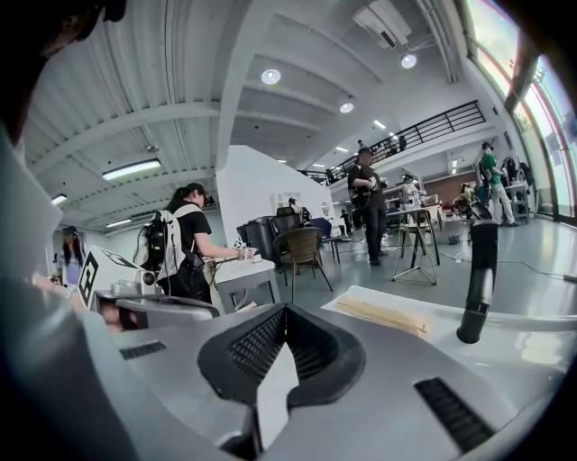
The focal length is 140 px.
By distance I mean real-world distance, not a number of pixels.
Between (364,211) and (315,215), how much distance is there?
2.928 m

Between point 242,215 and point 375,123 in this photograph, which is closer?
point 242,215

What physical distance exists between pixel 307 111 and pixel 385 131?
3475 mm

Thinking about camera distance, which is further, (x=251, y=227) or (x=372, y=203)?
(x=251, y=227)

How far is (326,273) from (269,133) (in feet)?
21.962

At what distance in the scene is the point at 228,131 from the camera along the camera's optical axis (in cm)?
160.5

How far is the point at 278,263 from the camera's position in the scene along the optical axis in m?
2.579

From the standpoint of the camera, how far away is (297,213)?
98.36 inches

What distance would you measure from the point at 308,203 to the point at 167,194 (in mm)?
4514

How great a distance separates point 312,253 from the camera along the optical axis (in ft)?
4.184

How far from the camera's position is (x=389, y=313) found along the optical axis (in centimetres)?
20.9

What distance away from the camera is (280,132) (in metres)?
5.597

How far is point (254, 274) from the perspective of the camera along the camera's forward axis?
854 millimetres

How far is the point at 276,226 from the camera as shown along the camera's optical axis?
251.1 cm

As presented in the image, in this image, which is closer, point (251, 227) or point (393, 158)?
point (251, 227)

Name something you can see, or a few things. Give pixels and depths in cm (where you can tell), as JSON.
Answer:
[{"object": "strip", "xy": [384, 314], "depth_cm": 21.4}, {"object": "faucet", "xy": [479, 284]}]

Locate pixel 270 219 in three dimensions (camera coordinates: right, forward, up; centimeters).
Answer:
(-36.4, 258.1, 33.6)

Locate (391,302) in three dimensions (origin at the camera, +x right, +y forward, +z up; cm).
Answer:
(22.6, 24.2, -14.4)
